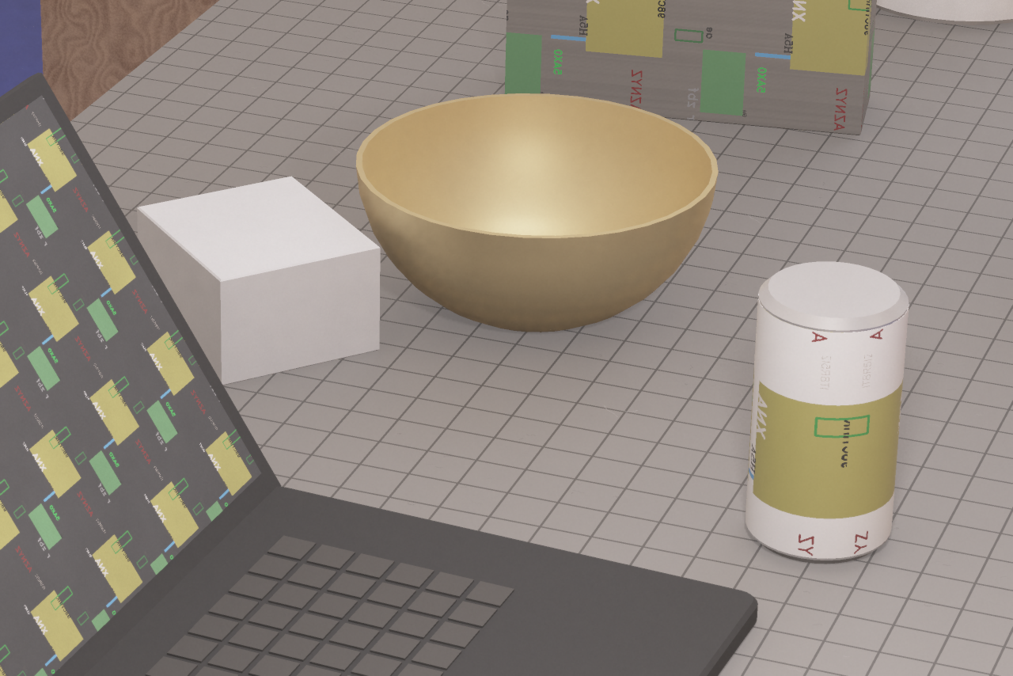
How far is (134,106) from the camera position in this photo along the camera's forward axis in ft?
6.943

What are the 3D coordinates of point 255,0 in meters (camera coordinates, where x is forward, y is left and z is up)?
(2.271, 0.154, 0.206)

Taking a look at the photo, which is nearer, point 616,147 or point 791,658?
point 791,658

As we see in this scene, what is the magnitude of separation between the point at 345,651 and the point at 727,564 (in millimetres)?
196

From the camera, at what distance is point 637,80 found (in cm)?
211.1

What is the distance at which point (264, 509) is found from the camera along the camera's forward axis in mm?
1669

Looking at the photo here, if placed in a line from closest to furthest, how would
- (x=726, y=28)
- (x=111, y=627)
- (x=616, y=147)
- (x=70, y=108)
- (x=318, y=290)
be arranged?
(x=111, y=627)
(x=318, y=290)
(x=616, y=147)
(x=726, y=28)
(x=70, y=108)

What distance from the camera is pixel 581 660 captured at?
155.8 centimetres

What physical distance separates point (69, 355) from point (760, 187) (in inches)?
21.66

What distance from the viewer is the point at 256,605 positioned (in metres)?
1.592

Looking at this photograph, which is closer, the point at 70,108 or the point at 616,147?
the point at 616,147

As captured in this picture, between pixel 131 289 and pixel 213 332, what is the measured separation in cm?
15.2

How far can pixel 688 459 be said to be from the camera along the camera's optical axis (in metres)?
1.747

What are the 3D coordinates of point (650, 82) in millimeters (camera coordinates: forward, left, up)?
(2110, -82, 145)

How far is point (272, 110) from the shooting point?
2.116 m

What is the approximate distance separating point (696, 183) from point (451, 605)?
379mm

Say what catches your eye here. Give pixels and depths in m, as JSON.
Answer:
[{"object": "box", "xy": [266, 277], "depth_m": 1.791}, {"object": "can", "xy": [825, 411], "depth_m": 1.622}]

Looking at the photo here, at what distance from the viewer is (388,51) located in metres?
2.200
